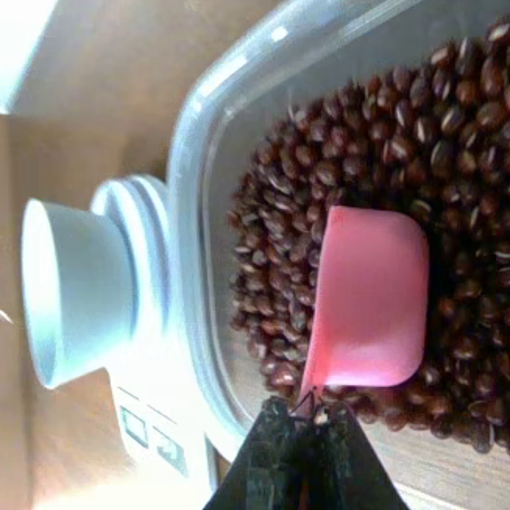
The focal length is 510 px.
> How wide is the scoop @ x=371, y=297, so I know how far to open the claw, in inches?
About 1.0 inches
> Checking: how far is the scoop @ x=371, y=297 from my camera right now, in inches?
About 4.2 inches
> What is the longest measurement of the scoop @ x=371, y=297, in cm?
About 3.9 centimeters
